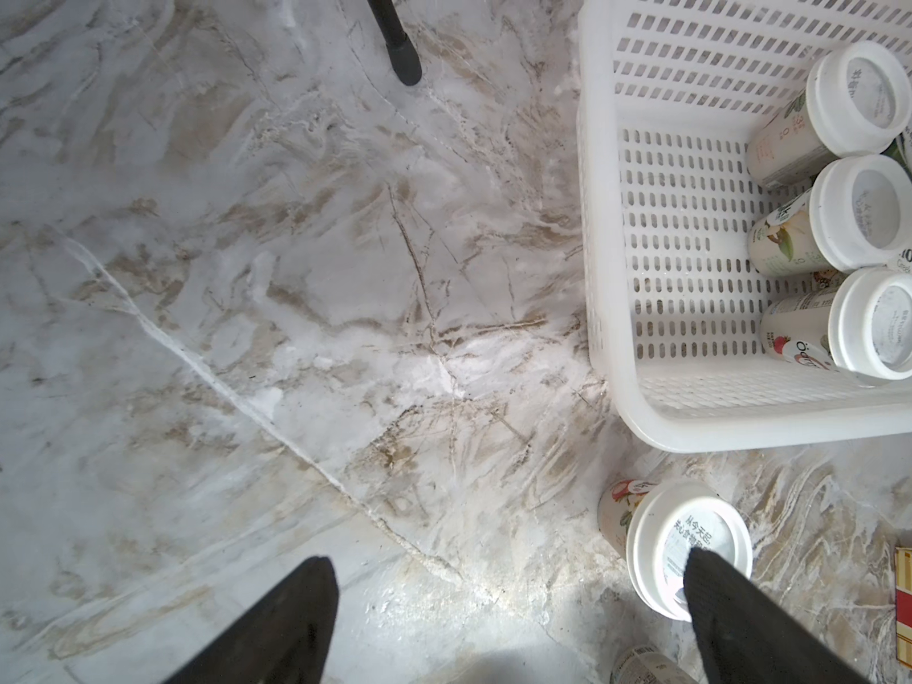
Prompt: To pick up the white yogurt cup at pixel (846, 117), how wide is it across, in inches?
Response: The white yogurt cup at pixel (846, 117) is roughly 2.1 inches across.

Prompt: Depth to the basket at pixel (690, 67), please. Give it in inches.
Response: The range from the camera to the basket at pixel (690, 67) is 10.3 inches.

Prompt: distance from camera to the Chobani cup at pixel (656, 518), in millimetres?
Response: In camera coordinates, the Chobani cup at pixel (656, 518) has a depth of 207 millimetres.

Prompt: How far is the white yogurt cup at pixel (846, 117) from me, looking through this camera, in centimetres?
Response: Measured from the camera, the white yogurt cup at pixel (846, 117) is 23.8 centimetres away.

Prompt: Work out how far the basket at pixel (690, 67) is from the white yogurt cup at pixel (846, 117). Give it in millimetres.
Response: The basket at pixel (690, 67) and the white yogurt cup at pixel (846, 117) sit about 100 millimetres from each other.

